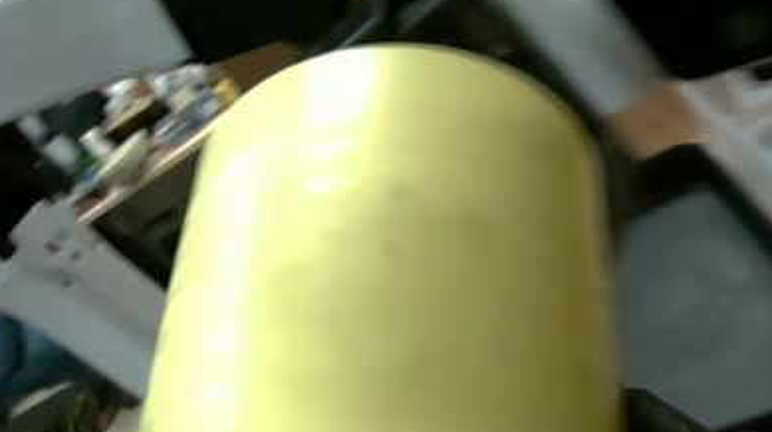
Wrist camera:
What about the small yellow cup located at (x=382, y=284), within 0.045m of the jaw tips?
Yep
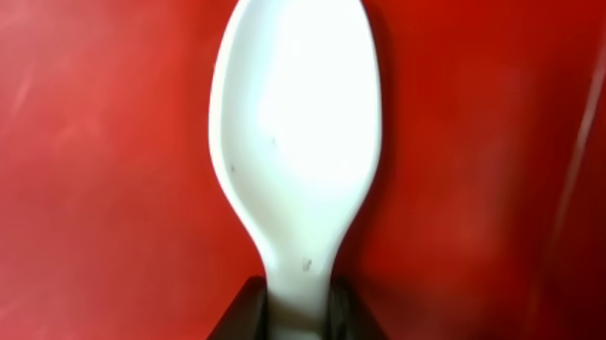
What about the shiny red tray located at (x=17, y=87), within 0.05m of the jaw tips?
Nope
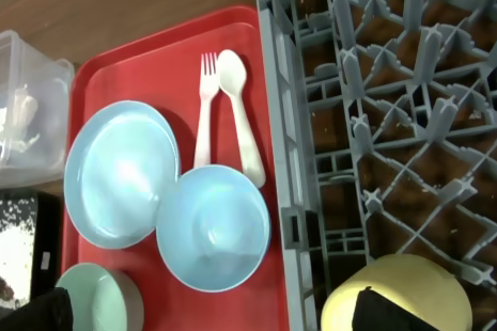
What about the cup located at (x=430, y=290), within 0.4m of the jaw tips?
Yep
